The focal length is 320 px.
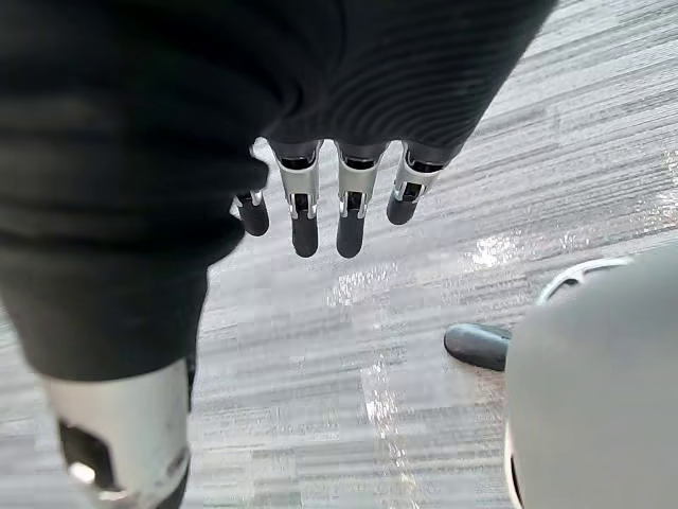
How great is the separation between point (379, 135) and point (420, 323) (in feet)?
1.74

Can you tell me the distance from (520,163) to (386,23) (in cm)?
61.5

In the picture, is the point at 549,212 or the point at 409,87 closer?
the point at 409,87

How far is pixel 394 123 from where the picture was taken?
0.07 metres

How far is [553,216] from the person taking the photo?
0.52m

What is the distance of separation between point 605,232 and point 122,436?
63.9 cm

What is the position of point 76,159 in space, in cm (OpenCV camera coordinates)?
(-3.0, -1.2, 3.8)

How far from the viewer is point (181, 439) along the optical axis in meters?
0.07

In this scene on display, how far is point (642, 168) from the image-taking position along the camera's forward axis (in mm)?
490

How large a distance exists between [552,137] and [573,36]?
196mm

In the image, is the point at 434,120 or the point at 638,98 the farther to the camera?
the point at 638,98

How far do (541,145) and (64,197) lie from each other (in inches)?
26.47

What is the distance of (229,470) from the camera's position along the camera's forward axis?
2.138 feet

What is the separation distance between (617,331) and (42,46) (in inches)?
8.61

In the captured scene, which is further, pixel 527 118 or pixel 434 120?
pixel 527 118

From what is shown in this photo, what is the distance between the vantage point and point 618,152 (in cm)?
50.6

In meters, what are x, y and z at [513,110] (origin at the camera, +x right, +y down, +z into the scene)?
(0.328, -0.276, 0.576)

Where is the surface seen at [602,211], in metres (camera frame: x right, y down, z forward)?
(0.425, -0.083, 0.500)

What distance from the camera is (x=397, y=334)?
22.69 inches

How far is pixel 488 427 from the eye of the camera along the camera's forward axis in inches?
19.77

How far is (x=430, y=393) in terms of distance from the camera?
541 millimetres
